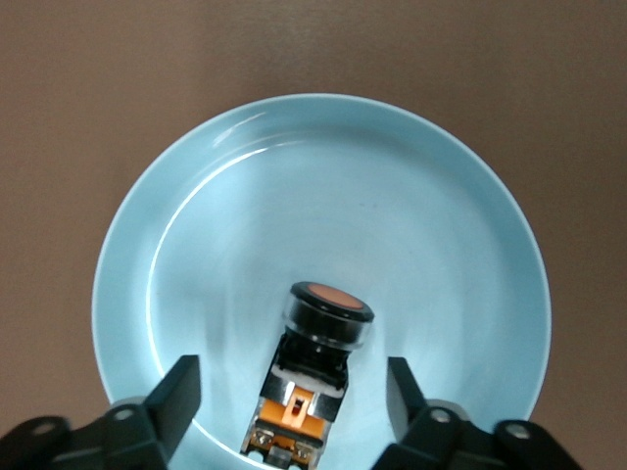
**Which is nearer to the fingers' tips: the round blue plate located at column 323, row 196 or the orange switch located at column 312, row 376?**
the orange switch

